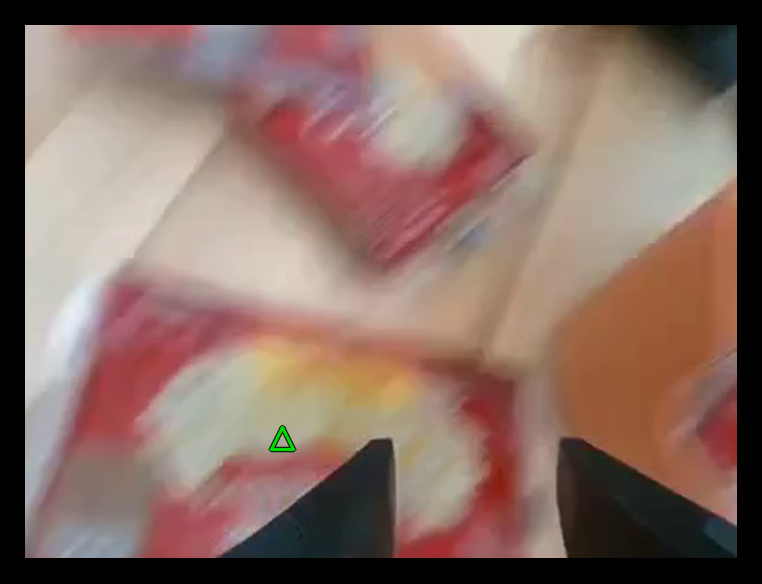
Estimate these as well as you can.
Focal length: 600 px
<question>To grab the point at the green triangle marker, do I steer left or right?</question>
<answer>Left for the point at the green triangle marker.</answer>
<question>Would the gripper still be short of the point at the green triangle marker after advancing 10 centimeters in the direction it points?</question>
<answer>No</answer>
